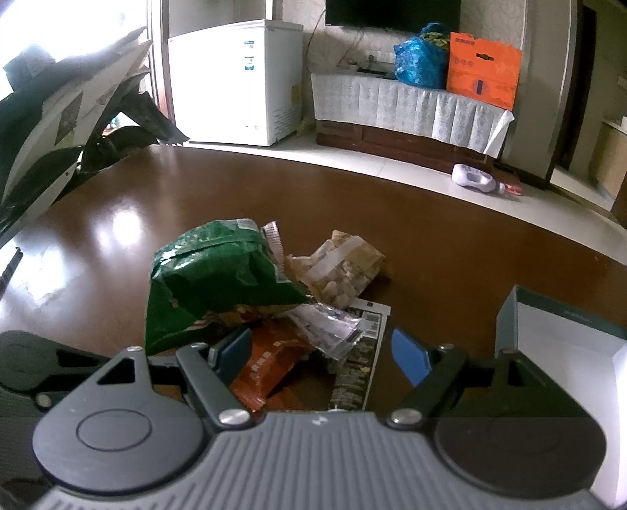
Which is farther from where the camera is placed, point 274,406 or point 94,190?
point 94,190

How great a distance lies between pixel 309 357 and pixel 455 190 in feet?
4.957

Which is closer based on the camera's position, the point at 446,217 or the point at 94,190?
the point at 446,217

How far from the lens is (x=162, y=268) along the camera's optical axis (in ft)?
0.578

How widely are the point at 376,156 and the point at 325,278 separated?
66.28 inches

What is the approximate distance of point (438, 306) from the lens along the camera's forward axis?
9.26 inches

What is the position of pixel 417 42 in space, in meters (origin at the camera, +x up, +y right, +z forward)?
(1.182, 0.541, 1.193)

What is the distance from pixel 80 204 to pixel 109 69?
2.146 ft

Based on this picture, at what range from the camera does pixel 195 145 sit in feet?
6.394

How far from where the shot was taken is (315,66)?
73.96 inches

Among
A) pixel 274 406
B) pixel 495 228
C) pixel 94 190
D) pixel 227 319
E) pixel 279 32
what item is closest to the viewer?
pixel 274 406

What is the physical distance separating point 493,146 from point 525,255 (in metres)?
1.411

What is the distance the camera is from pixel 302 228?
31.8cm

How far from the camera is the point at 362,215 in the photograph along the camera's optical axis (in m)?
0.340

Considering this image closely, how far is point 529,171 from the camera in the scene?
63.35 inches

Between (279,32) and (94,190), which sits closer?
(94,190)

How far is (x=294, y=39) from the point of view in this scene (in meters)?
1.559

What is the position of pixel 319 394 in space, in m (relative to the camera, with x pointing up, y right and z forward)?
(-0.088, 0.001, 0.177)

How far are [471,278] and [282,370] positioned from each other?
199 mm

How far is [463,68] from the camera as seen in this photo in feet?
3.847

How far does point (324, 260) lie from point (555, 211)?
1.916m

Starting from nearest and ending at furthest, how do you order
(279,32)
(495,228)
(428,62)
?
(495,228), (428,62), (279,32)

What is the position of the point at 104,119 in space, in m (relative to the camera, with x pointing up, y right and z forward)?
(0.486, -0.744, 0.719)
